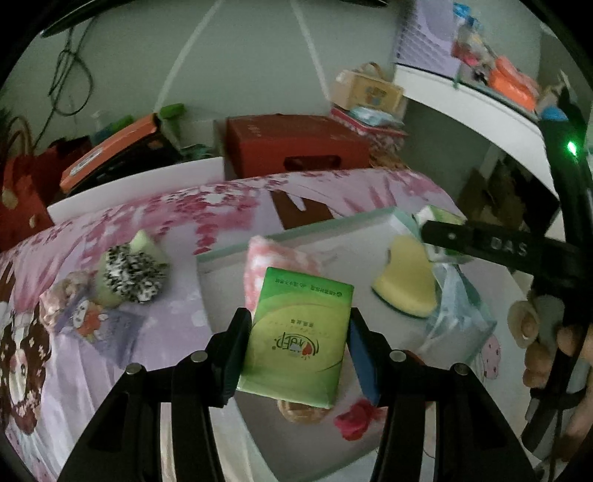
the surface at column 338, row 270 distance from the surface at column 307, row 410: 161 mm
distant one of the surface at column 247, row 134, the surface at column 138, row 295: the surface at column 247, row 134
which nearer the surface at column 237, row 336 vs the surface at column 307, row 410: the surface at column 237, row 336
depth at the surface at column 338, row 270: 263 mm
